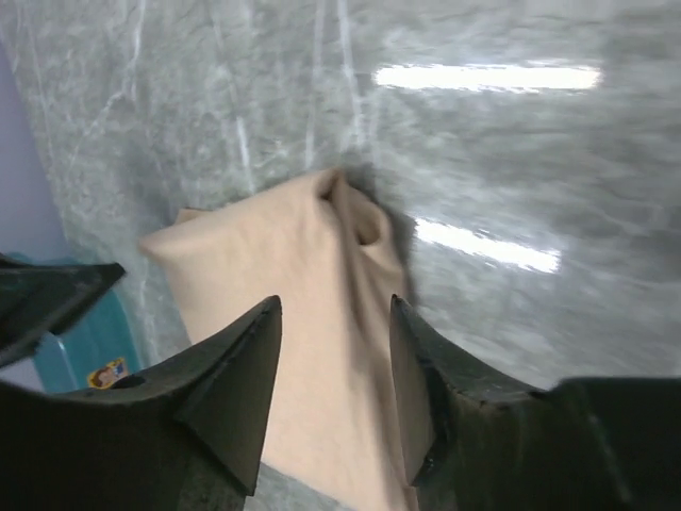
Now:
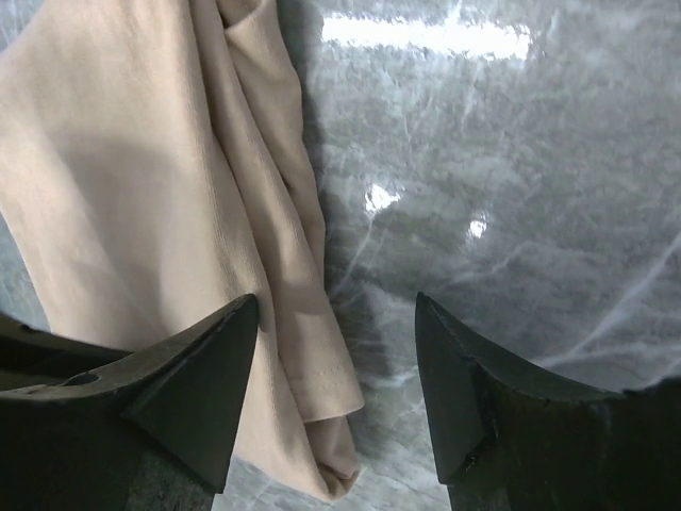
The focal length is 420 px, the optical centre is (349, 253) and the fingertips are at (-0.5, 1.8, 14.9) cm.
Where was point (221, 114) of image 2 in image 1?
[357, 295]
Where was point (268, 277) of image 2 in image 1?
[380, 396]
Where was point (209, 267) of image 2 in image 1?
[345, 383]
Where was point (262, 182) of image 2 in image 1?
[380, 334]
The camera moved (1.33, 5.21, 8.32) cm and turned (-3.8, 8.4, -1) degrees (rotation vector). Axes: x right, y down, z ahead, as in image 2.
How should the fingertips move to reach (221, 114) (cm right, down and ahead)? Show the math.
Match in image 1: (357, 295)
Lens distortion: small
Without the rotation = (357, 295) rotated by (3.8, -8.4, 1) degrees = (295, 267)
Shift in y = 267 - 114 = 153 px
Pixels from centre = 267 - 253 = 14 px
Depth = (focal length * move down - pixels from centre * move ahead) / shift = (420 * 5.21 - 14 * 8.32) / 153 = (2188.2 - 116.48) / 153 = 2071.72 / 153 = 13.5 cm
Right of the camera = (x - centre x) * depth / focal length = (221 - 349) * 13.5 / 420 = -4.1 cm
Down from the camera = (y - centre y) * depth / focal length = (114 - 253) * 13.5 / 420 = -4.5 cm
From the fingertips = (right, down, depth) - fingertips = (-4.1, -4.5, 13.5) - (-0.5, 1.8, 14.9) = (-3.6, -6.3, -1.4) cm
Between the fingers? no
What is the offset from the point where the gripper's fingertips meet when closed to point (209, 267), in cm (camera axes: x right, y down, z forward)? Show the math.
Match in image 1: (345, 383)
Lens distortion: small
Without the rotation = (345, 383) rotated by (3.8, -8.4, 1) degrees = (281, 354)
Shift in y = 354 - 267 = 87 px
Pixels from centre = 354 - 253 = 101 px
Depth = (focal length * move down - pixels from centre * move ahead) / shift = (420 * 5.21 - 101 * 8.32) / 87 = (2188.2 - 840.32) / 87 = 1347.88 / 87 = 15.5 cm
Right of the camera = (x - centre x) * depth / focal length = (209 - 349) * 15.5 / 420 = -5.2 cm
Down from the camera = (y - centre y) * depth / focal length = (267 - 253) * 15.5 / 420 = 0.5 cm
From the fingertips = (right, down, depth) - fingertips = (-5.2, 0.5, 15.5) - (-0.5, 1.8, 14.9) = (-4.7, -1.3, 0.6) cm
Between the fingers? maybe
